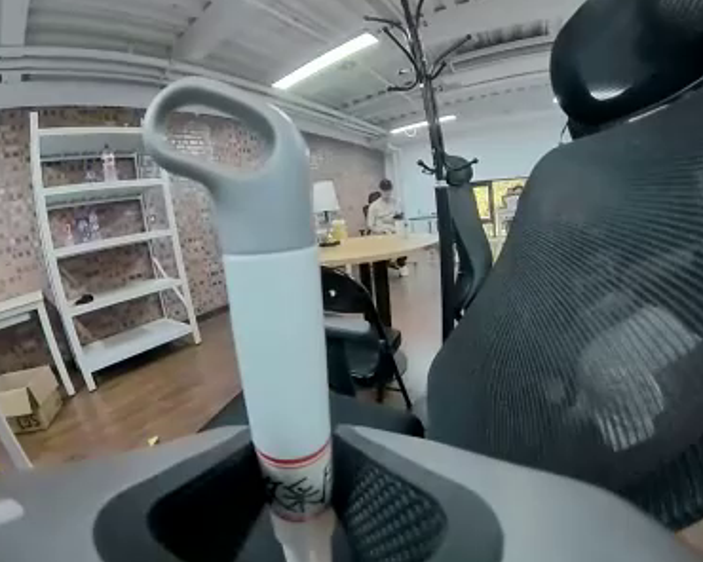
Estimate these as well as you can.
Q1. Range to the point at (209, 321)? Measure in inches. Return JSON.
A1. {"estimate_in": 110.8}

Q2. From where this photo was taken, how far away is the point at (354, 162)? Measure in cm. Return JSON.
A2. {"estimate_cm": 532.1}

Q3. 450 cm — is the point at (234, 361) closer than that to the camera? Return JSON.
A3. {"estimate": true}

